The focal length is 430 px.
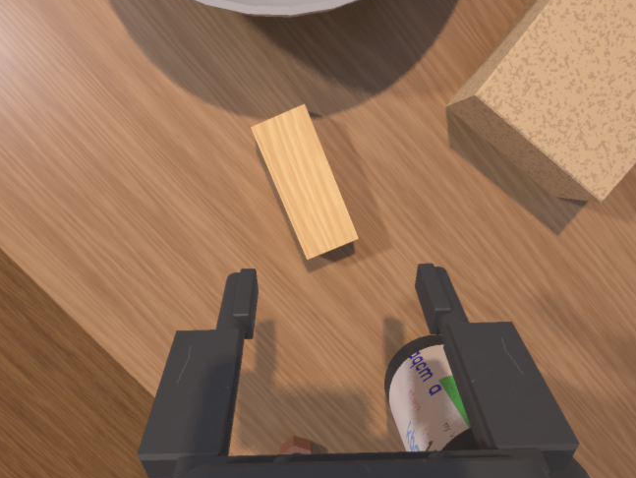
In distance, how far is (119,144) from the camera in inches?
9.27

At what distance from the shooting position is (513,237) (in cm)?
25.4

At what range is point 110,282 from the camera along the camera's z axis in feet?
0.814

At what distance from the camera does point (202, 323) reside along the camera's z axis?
0.835 ft

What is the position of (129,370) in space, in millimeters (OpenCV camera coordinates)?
(-114, 79, 258)

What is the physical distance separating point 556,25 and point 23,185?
28.0 cm

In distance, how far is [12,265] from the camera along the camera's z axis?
2.551 feet

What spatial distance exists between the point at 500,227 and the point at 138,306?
0.215m

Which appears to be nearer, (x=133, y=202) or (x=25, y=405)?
(x=133, y=202)

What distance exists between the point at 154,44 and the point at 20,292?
705 millimetres

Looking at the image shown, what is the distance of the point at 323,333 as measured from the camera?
0.259m

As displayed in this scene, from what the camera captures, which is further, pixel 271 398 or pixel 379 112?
pixel 271 398

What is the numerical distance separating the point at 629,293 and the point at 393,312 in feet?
0.459

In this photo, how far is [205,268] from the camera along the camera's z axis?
249 mm

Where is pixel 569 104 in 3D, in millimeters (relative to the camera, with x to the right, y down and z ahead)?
(114, -61, 202)

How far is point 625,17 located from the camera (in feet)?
0.645

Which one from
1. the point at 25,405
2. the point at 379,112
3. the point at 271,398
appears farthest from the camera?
the point at 25,405
